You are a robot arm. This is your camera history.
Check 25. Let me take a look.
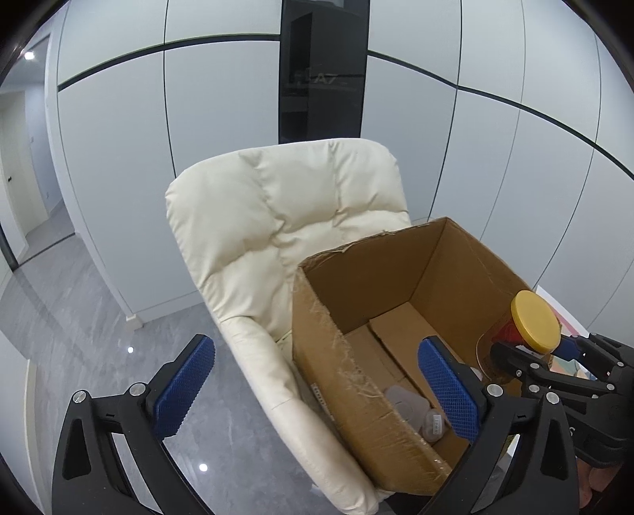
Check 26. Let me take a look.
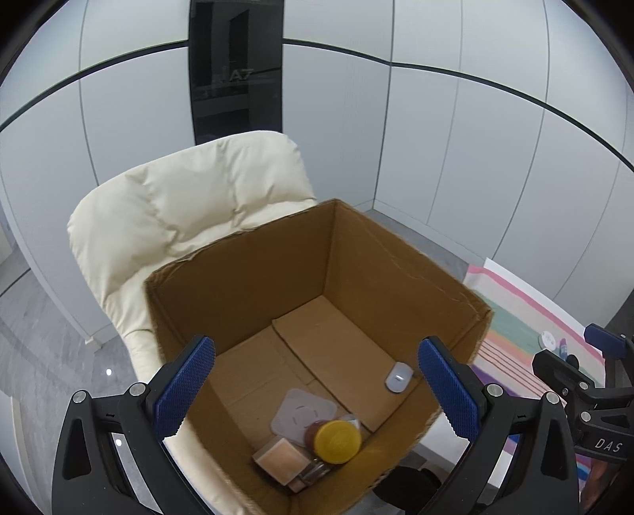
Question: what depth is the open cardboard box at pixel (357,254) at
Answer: 376 millimeters.

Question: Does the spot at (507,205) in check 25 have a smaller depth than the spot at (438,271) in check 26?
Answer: Nope.

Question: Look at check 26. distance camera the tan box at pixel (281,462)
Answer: 231 millimeters.

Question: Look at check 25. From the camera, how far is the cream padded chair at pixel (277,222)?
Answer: 441 millimeters.

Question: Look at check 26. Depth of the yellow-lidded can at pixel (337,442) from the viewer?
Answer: 225 millimeters.

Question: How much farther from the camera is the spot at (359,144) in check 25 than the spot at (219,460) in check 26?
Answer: 367 millimeters.

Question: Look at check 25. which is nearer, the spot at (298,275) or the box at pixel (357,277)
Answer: The spot at (298,275).

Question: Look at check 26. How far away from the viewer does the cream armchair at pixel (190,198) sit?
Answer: 399 millimeters.

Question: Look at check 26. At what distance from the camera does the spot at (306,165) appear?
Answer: 1102 millimeters.

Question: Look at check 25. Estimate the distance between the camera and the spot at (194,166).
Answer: 329 millimeters.

